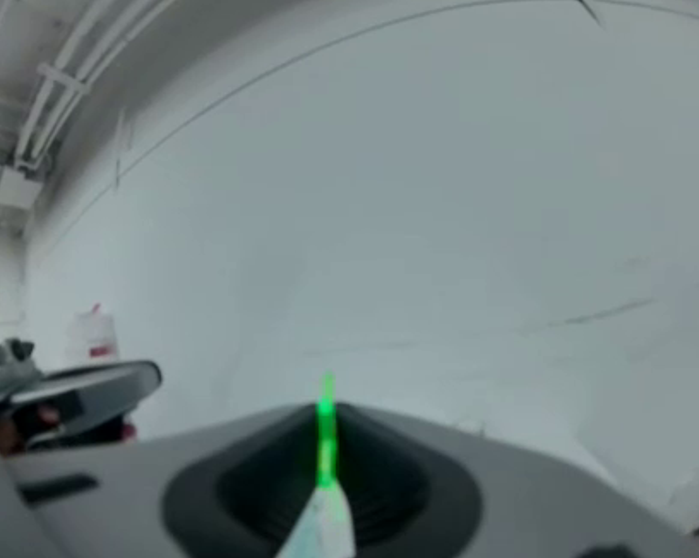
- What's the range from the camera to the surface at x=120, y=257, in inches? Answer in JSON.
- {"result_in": 44.0}
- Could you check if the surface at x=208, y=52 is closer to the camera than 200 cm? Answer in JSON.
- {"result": true}
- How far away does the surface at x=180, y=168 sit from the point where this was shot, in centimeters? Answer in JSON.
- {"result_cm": 98.1}
